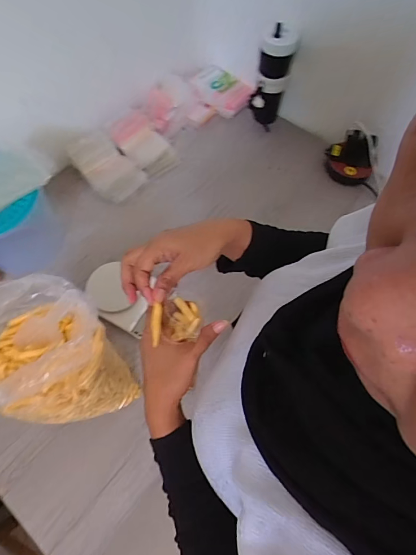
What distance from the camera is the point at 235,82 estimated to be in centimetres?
108.3

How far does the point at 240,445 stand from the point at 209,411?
5.4cm

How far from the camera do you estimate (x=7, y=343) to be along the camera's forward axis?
55.7 cm

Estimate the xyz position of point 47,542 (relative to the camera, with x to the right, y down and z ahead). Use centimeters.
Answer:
(-27.5, 45.5, 60.7)

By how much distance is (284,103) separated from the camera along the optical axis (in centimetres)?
98.2

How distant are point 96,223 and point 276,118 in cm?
59.4

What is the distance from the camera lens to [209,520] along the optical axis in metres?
0.36

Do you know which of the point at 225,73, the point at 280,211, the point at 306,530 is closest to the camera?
the point at 306,530

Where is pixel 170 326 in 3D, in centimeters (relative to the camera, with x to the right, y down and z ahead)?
(-4.7, 6.2, 44.7)

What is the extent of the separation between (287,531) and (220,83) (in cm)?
113.5

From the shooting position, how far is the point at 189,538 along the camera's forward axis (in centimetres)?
36.8

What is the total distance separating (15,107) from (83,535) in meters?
0.95

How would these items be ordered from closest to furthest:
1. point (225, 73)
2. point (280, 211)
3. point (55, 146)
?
point (55, 146), point (280, 211), point (225, 73)

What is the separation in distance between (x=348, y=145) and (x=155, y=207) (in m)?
0.51

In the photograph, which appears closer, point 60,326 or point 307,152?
point 60,326

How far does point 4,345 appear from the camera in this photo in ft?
1.81

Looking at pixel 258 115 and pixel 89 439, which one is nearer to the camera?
pixel 89 439

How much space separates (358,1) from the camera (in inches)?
30.04

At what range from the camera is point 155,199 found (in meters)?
0.92

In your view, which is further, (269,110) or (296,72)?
(269,110)

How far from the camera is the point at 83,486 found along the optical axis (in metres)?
0.64

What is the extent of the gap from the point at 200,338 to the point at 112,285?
0.39m

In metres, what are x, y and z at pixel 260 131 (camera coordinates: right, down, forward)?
(0.152, -0.423, 1.026)
